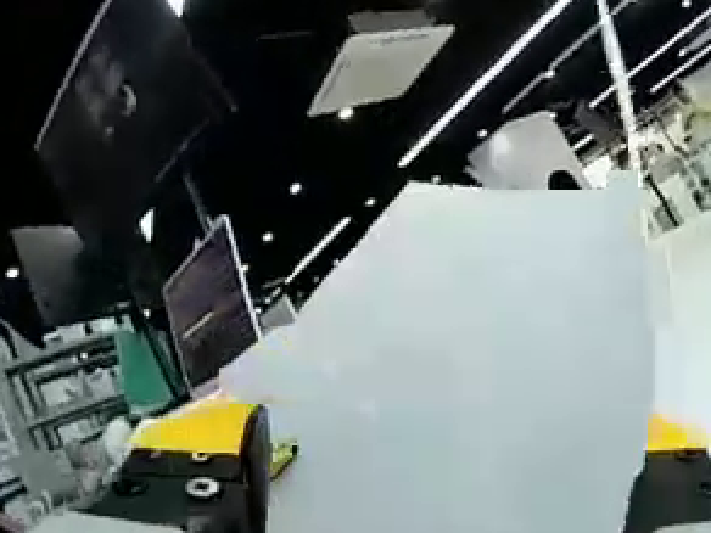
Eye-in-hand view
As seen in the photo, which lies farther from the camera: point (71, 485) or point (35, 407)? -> Point (35, 407)
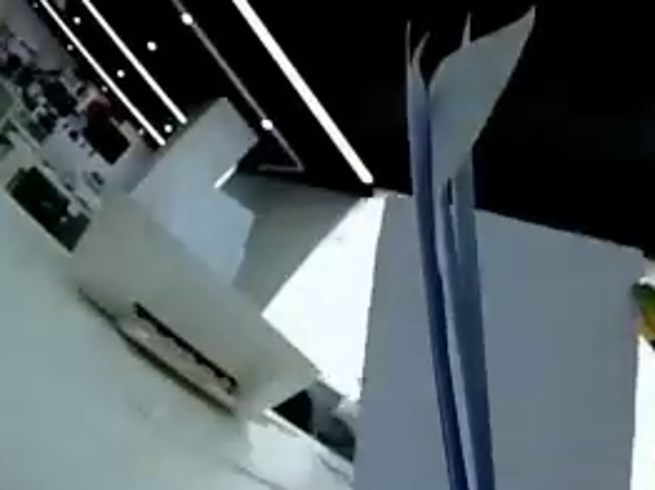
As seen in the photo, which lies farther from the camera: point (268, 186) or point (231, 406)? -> Point (268, 186)
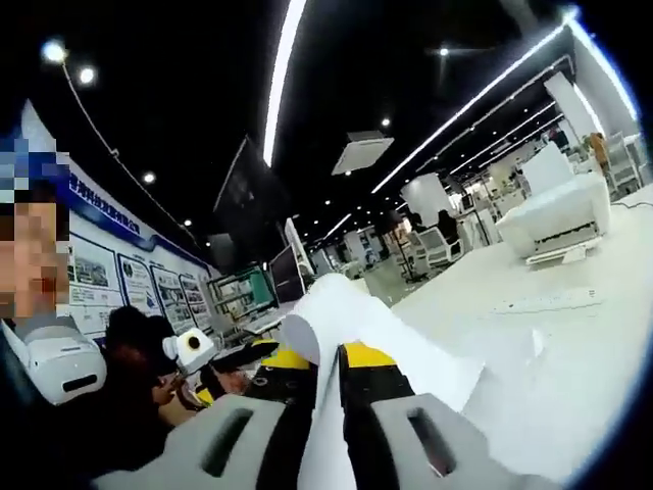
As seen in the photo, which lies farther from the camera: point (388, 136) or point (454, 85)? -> Point (388, 136)
